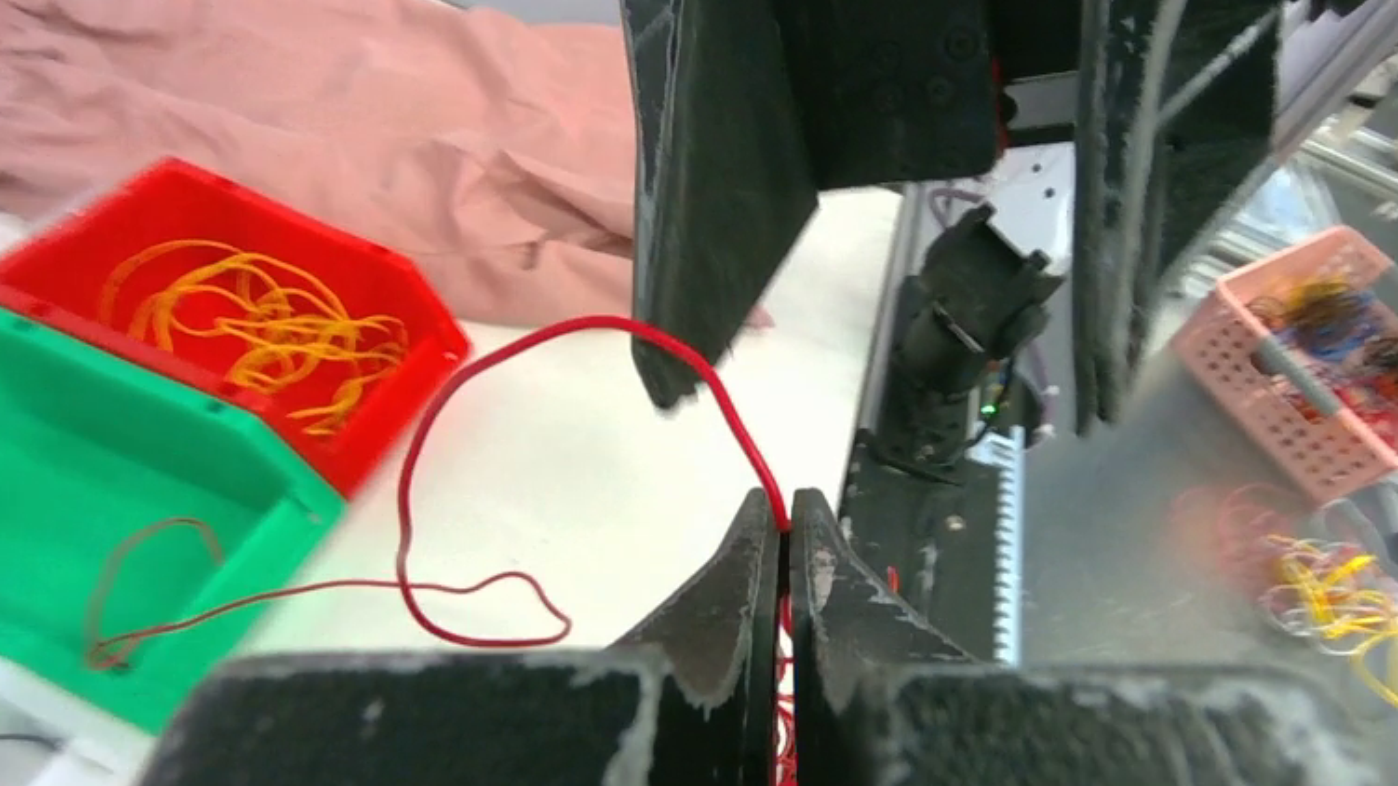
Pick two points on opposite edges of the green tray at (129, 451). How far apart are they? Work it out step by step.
Real size ≈ 12.4 cm
Opposite edges: (39, 676), (180, 386)
Size in the image = sqrt((180 - 39)^2 + (676 - 386)^2) = 322 px
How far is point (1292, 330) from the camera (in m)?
0.814
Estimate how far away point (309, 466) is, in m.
0.384
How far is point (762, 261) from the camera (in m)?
0.147
